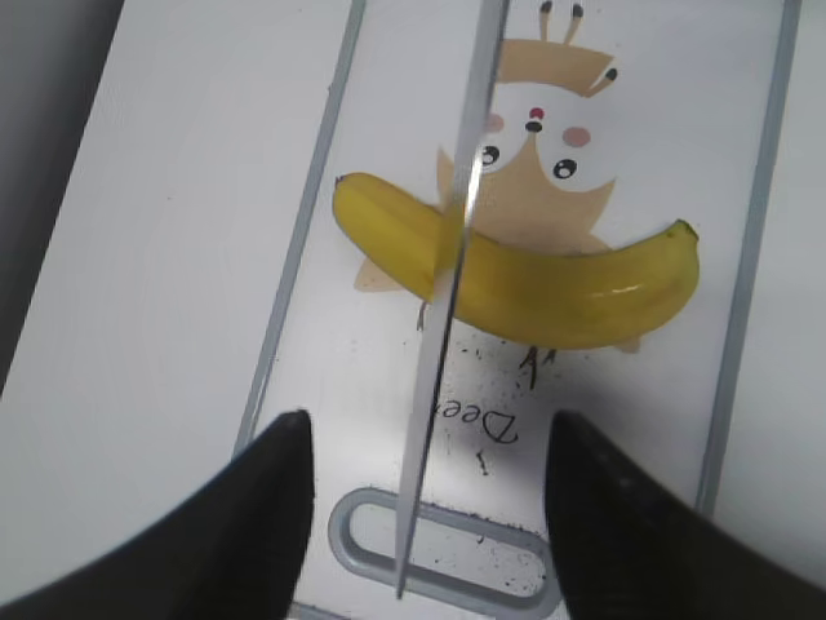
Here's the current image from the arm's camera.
the plastic banana at <532, 297> lateral side relative to the gripper - right
the plastic banana at <532, 297> approach depth from the gripper tips - 6 inches
